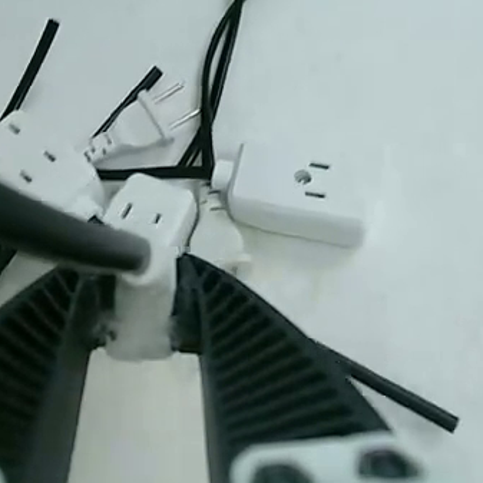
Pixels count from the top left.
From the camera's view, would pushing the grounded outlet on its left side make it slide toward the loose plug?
no

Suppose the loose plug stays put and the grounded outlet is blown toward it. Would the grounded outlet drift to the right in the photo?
no

